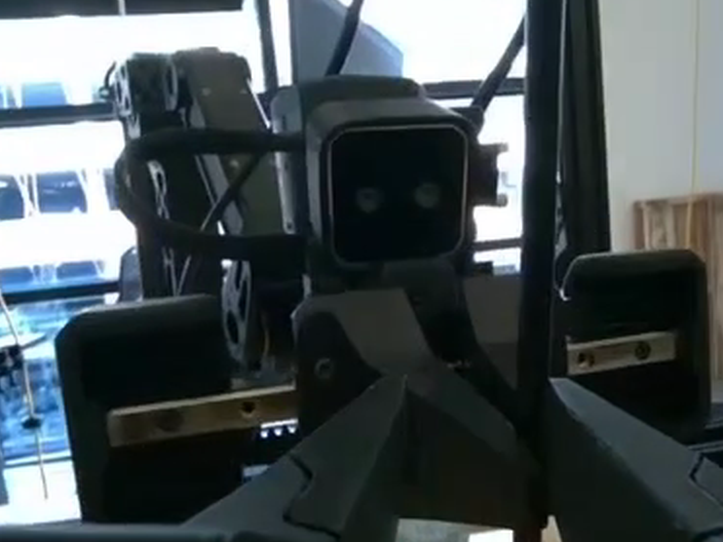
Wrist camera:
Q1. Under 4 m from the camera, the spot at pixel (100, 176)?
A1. Yes.

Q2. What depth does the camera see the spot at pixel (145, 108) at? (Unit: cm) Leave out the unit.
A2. 46.2

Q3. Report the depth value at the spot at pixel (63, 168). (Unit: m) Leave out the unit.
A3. 3.117

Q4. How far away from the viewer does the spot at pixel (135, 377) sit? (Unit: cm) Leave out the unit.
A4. 16.6

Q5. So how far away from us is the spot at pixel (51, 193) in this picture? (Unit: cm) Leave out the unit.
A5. 312.9

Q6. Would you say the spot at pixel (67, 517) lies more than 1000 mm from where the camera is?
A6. No.

